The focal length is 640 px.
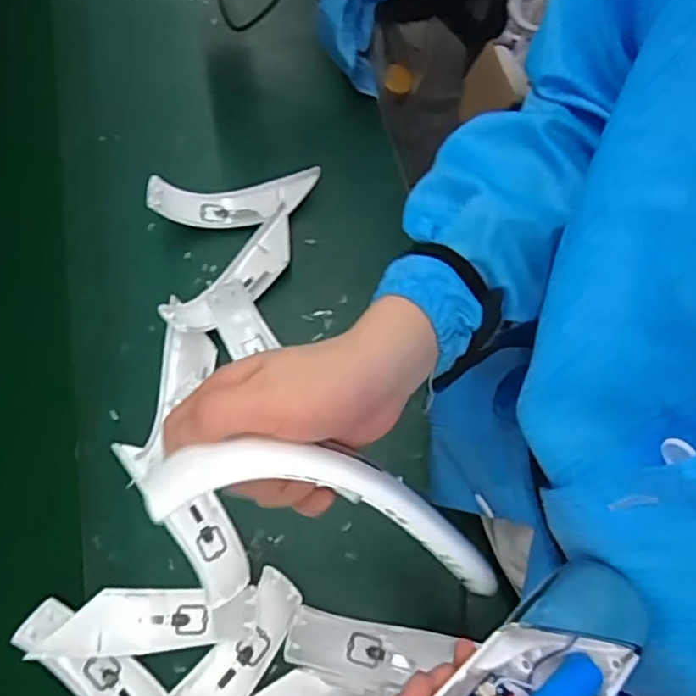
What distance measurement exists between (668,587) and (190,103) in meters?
0.758

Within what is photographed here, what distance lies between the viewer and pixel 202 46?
2.824 feet

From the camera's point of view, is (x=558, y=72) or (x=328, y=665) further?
(x=328, y=665)

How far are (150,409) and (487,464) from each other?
13.38 inches

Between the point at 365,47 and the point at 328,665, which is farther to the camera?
the point at 365,47

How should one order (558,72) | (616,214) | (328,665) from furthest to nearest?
(328,665) → (558,72) → (616,214)

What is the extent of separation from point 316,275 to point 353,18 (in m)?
0.320

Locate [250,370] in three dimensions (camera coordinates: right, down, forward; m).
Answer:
(-0.045, 0.011, 0.298)

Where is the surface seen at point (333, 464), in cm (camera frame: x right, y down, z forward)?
(-0.7, 5.5, 29.9)

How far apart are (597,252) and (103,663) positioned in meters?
0.515

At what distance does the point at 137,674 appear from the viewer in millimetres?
531

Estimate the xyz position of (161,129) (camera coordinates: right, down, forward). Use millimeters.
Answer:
(-233, -274, 812)

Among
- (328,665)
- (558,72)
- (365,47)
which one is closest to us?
(558,72)

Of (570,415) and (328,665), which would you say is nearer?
(570,415)

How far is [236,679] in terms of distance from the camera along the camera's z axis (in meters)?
0.532

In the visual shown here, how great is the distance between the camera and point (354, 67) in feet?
2.539

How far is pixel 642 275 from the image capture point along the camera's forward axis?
0.265 metres

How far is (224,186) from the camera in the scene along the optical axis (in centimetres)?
78.9

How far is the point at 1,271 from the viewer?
786mm

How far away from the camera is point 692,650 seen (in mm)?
291

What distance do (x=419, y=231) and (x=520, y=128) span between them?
78mm

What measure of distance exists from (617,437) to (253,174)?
0.586 meters

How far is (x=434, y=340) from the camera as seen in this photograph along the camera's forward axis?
1.042ft
